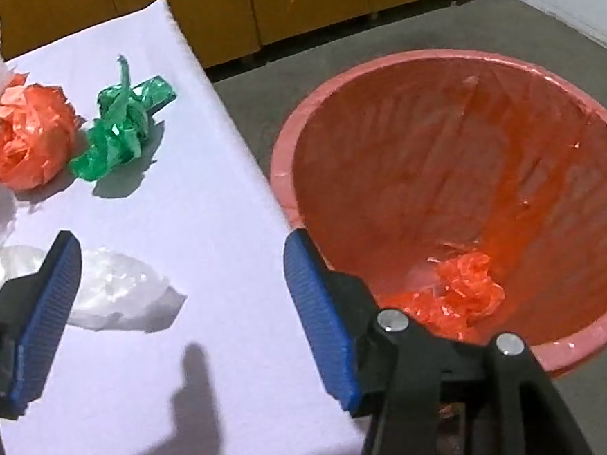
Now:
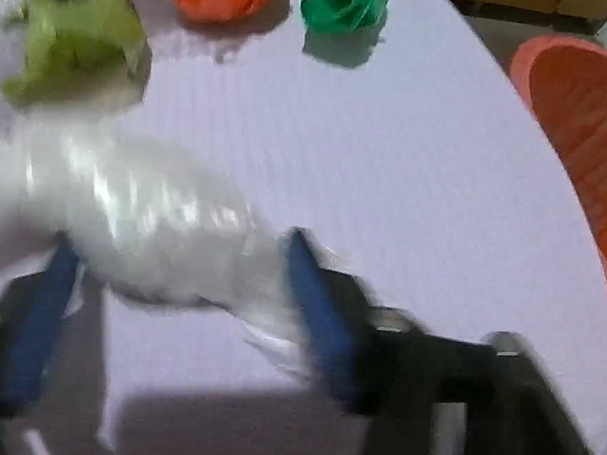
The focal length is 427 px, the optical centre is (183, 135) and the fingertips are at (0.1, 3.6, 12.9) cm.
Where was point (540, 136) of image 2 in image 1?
[264, 207]
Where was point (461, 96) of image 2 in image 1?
[204, 195]
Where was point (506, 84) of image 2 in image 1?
[243, 169]
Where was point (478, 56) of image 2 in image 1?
[226, 150]
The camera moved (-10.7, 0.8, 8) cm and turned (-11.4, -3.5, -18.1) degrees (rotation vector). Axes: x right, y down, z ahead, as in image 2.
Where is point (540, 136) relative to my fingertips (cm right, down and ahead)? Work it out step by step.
Same point in image 1: (264, 207)
Lens distortion: too large to triangulate
Estimated depth ≈ 14.3 cm
Right of the camera ≈ 16.3 cm
Down from the camera ≈ 0.1 cm
Offset = (right, down, depth) − fingertips = (16.3, 0.1, 14.3) − (0.1, 3.6, 12.9) = (16.2, -3.5, 1.4) cm
Between the fingers? no
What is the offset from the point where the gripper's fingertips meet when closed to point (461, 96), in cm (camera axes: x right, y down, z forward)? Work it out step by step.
Same point in image 1: (204, 195)
Lens distortion: too large to triangulate
Estimated depth ≈ 17.0 cm
Right of the camera ≈ 13.2 cm
Down from the camera ≈ -1.8 cm
Offset = (right, down, depth) − fingertips = (13.2, -1.8, 17.0) − (0.1, 3.6, 12.9) = (13.1, -5.4, 4.1) cm
Between the fingers? no
